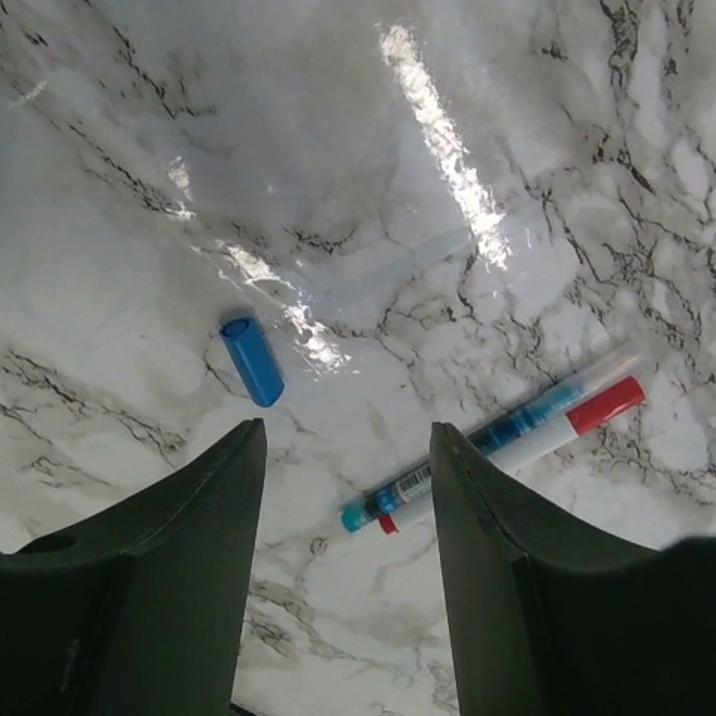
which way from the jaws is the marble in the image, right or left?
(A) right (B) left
(B) left
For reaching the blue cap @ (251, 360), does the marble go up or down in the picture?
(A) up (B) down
(B) down
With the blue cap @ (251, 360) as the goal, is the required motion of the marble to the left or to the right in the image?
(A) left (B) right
(B) right
